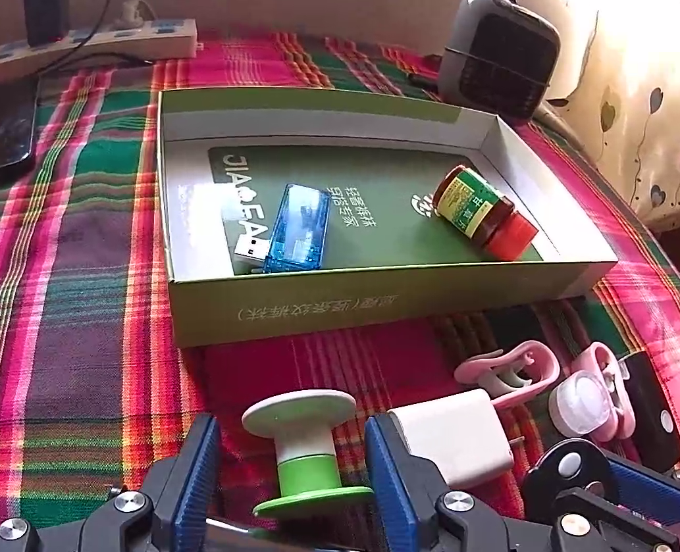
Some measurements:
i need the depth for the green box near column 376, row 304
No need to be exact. ~0.15 m.
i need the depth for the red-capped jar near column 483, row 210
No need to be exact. ~0.20 m.
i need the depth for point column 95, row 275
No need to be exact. ~0.15 m.
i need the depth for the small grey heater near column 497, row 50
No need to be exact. ~0.33 m.
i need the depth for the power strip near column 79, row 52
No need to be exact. ~0.28 m.
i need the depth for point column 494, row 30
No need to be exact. ~0.32 m.
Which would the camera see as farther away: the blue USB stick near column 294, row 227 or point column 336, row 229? Point column 336, row 229.
